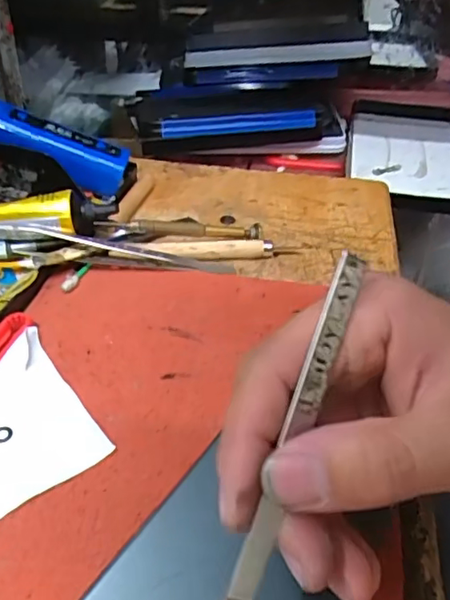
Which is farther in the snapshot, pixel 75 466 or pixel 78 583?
pixel 75 466

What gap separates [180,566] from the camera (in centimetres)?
20.1

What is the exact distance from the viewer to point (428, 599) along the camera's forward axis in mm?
214

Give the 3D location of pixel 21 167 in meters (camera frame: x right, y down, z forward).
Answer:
(-0.150, -0.096, 0.417)

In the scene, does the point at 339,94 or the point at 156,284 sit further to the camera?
the point at 339,94

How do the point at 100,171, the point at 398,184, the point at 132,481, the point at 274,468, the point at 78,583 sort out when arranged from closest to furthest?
the point at 274,468
the point at 78,583
the point at 132,481
the point at 100,171
the point at 398,184

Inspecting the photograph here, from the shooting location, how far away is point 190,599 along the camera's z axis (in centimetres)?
19.4

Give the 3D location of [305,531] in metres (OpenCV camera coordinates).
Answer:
(0.023, 0.066, 0.163)

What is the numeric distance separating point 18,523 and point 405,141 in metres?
0.49

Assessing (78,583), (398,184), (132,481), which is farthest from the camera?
(398,184)

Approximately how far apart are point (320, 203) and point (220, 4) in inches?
13.53

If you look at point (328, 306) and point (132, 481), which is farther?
point (132, 481)

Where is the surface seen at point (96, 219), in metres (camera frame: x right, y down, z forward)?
(-0.078, -0.048, 0.344)

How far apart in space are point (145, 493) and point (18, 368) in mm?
96

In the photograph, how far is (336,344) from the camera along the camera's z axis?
170mm

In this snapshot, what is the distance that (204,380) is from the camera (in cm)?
28.4

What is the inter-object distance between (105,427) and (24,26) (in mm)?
724

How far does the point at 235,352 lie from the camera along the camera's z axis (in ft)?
0.98

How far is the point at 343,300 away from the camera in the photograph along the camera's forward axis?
6.74 inches

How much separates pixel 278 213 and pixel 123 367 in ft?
0.61

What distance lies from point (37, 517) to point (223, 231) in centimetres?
21.4

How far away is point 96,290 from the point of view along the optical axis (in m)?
0.34

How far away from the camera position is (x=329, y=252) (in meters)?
0.38
